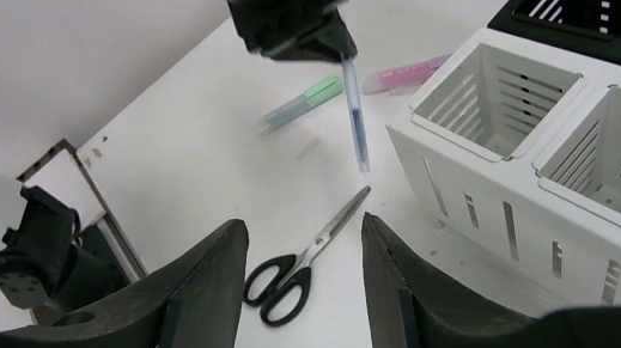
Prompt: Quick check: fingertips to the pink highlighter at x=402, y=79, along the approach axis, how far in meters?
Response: Moving straight along its axis, the tool tip reaches the level of the pink highlighter at x=402, y=79 after 0.318 metres.

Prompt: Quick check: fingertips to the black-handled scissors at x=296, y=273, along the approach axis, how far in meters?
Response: Moving straight along its axis, the tool tip reaches the level of the black-handled scissors at x=296, y=273 after 0.118 metres.

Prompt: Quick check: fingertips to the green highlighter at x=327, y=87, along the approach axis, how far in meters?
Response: Moving straight along its axis, the tool tip reaches the level of the green highlighter at x=327, y=87 after 0.337 metres.

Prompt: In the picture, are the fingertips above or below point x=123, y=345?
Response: The fingertips appear above point x=123, y=345 in the picture.

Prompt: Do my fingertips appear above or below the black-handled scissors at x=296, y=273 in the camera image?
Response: The fingertips appear above the black-handled scissors at x=296, y=273 in the camera image.

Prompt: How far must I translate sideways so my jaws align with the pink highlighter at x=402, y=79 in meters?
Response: The lateral offset of the pink highlighter at x=402, y=79 from the gripper fingertips is 0.095 metres to the right.

